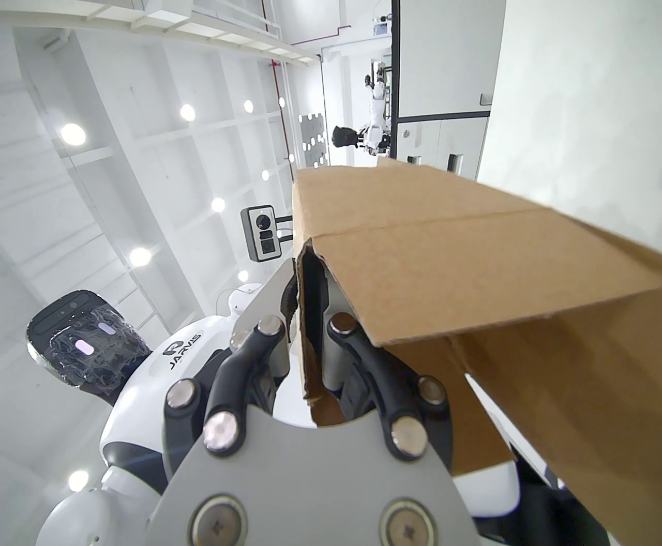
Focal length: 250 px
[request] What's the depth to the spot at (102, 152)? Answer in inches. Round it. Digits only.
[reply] 114
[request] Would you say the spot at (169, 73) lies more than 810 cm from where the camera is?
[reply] no
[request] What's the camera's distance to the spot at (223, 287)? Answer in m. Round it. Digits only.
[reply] 4.79
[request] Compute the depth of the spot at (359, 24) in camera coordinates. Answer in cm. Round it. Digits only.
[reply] 469
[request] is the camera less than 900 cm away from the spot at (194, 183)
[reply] yes
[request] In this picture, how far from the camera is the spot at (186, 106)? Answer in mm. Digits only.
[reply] 3911
